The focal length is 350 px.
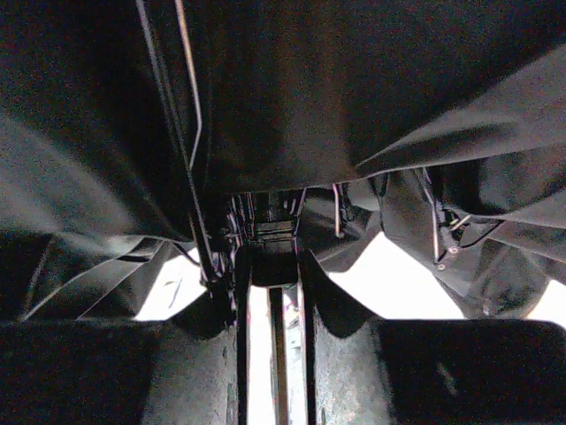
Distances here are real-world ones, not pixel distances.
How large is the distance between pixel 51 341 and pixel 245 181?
91 millimetres

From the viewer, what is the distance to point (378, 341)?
34 mm

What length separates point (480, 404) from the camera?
30 mm

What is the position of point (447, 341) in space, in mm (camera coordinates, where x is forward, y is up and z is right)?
(33, -12, 16)

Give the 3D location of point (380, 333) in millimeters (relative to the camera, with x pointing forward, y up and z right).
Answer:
(34, -12, 10)

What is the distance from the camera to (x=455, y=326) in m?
0.03

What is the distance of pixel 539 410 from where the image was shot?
30 millimetres

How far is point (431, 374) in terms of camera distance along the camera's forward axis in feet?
0.10

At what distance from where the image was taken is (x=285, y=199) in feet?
0.44

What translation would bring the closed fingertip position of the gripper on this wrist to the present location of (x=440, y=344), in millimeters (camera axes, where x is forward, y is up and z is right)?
(-116, 5, 17)

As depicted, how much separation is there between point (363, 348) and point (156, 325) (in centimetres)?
2.1

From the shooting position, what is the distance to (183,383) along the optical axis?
3.1 centimetres

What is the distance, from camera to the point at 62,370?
31 millimetres

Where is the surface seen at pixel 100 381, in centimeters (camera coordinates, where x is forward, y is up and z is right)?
(3.1, -1.5, -1.6)

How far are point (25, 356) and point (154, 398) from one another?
0.01m

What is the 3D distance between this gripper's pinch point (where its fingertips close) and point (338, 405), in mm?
120

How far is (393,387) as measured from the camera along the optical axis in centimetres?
3.1
